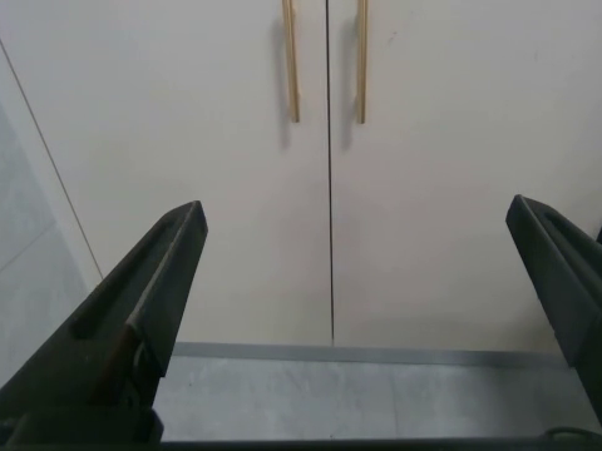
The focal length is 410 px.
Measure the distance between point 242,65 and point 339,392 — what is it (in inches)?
25.02

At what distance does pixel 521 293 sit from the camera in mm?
676

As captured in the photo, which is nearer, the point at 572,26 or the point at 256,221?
the point at 572,26

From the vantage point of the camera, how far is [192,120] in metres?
0.565

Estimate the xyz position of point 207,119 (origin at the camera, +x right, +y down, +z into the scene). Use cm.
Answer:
(-12.4, -14.2, 56.1)

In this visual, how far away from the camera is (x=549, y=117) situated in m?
0.506

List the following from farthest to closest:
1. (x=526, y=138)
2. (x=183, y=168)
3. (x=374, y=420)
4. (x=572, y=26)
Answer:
(x=374, y=420), (x=183, y=168), (x=526, y=138), (x=572, y=26)

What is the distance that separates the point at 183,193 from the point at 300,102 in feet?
0.752

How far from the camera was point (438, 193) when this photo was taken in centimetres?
58.5

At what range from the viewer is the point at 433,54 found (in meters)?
0.481

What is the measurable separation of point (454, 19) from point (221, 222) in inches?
16.77

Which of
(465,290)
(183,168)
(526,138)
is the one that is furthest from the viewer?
(465,290)

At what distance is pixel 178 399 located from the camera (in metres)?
0.842

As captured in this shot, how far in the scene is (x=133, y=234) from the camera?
0.685 meters

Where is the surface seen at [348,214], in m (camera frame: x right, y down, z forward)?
(0.073, -0.016, 0.623)

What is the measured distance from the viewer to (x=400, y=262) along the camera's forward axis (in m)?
0.665

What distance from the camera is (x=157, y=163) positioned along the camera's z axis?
1.997ft

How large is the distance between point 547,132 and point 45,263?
0.759m

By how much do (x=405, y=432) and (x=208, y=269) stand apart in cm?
46.8

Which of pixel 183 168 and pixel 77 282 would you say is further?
pixel 77 282

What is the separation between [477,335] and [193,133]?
604 mm

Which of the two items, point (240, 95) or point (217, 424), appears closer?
point (240, 95)

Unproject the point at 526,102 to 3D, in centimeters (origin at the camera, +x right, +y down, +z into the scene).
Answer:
(28.5, -15.6, 49.9)
